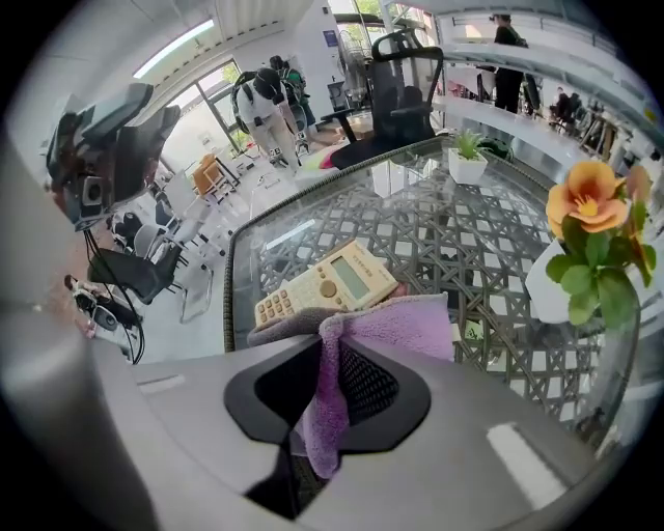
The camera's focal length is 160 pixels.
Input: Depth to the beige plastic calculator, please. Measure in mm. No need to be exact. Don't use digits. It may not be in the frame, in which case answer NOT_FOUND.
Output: one hundred sixty millimetres
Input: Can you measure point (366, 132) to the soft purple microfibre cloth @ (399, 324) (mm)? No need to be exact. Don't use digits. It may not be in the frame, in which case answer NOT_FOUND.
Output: two thousand five hundred forty-seven millimetres
